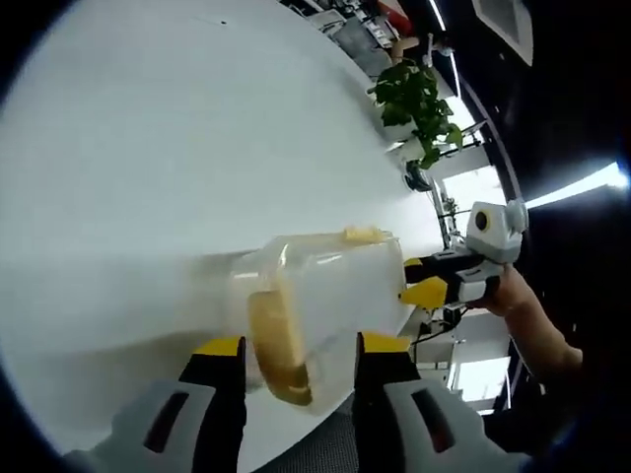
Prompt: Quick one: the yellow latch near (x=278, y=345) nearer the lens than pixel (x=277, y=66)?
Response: Yes

